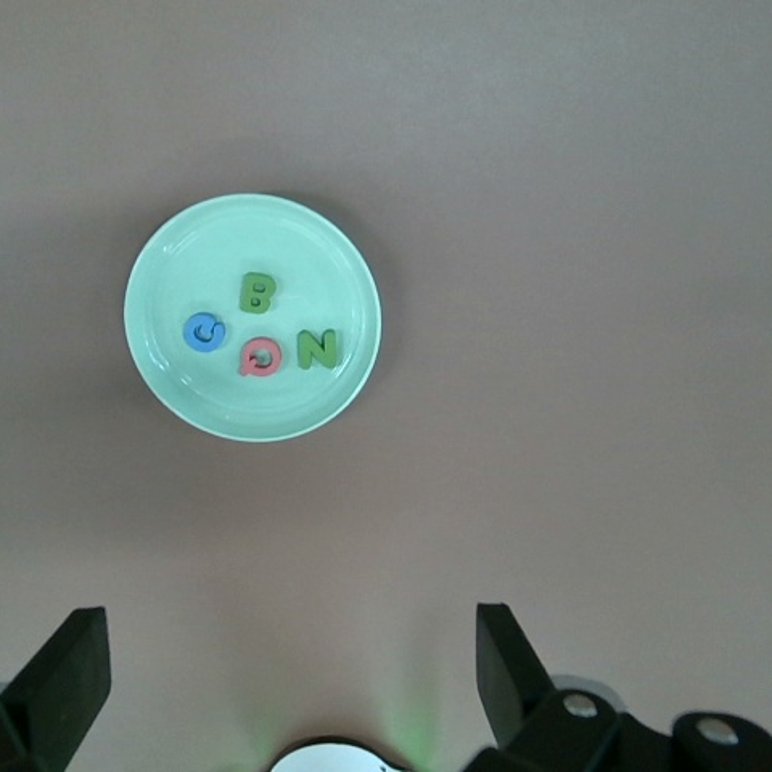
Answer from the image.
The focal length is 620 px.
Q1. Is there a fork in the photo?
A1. No, there isn't.

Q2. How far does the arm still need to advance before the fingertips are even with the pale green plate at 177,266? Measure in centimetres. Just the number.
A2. 33.9

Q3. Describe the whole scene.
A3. A round, pale green plate sits on a plain greyish surface with four small coloured letters on it. Black gripper fingers reach in from the bottom left and bottom right, and part of a rounded white object with a dark edge shows between them.

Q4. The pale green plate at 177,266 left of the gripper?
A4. Yes

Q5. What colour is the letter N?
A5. The letter N is green.

